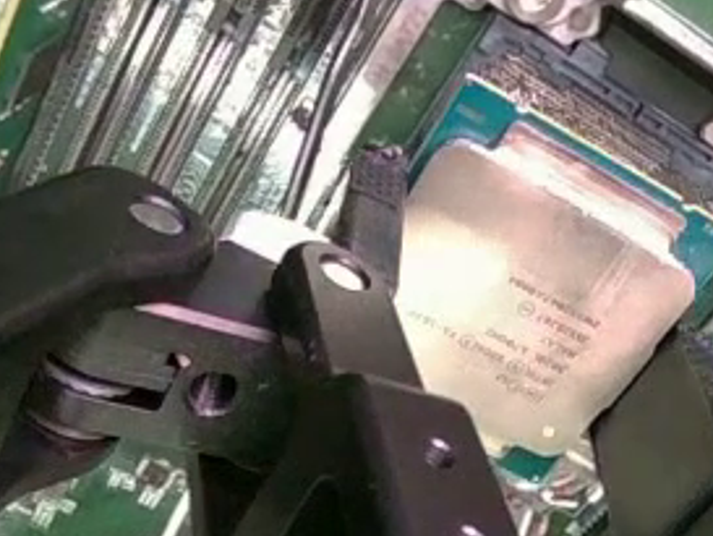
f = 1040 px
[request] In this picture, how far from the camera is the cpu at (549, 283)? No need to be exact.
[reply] Maybe 6 inches.
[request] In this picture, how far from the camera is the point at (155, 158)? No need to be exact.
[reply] Maybe 7 inches.
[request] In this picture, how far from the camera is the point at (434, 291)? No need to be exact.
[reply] Maybe 6 inches.
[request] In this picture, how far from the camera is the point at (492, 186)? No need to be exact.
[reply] Maybe 5 inches.
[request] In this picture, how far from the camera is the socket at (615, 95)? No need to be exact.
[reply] Maybe 6 inches.
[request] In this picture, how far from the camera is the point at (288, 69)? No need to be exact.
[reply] Maybe 6 inches.
